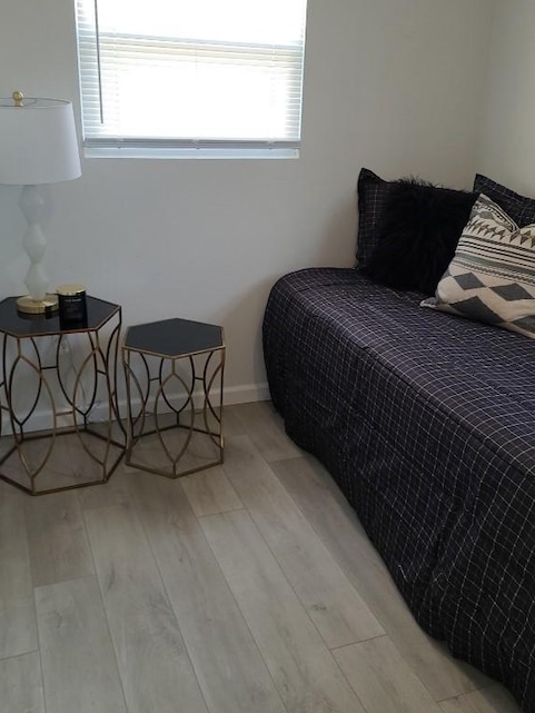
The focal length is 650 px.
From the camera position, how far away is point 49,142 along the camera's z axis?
1952 millimetres

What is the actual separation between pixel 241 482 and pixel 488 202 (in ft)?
4.58

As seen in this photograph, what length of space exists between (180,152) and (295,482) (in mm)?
1326

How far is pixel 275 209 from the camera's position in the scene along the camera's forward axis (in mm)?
2667

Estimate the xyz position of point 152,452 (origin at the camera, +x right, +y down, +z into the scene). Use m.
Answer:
(-0.44, 0.36, 2.50)

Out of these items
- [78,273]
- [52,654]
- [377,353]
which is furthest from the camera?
[78,273]

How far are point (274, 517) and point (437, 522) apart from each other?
627 millimetres

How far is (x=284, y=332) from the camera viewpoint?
2.58 meters

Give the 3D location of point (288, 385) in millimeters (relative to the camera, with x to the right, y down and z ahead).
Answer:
(85, 114, 2592)

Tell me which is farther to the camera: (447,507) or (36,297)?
(36,297)

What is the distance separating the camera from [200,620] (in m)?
1.75

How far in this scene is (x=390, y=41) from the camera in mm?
2589

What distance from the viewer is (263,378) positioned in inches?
115

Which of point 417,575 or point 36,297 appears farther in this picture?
point 36,297

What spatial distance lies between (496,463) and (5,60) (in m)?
1.98

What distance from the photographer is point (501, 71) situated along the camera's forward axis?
2725mm

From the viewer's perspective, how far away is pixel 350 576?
192 centimetres

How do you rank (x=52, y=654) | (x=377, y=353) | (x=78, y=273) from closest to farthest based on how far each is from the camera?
(x=52, y=654) < (x=377, y=353) < (x=78, y=273)

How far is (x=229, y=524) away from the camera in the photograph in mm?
2115

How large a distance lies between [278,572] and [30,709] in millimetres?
726

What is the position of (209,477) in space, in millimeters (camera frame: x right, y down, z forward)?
(-207, 433, 2352)

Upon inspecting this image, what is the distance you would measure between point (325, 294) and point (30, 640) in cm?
150
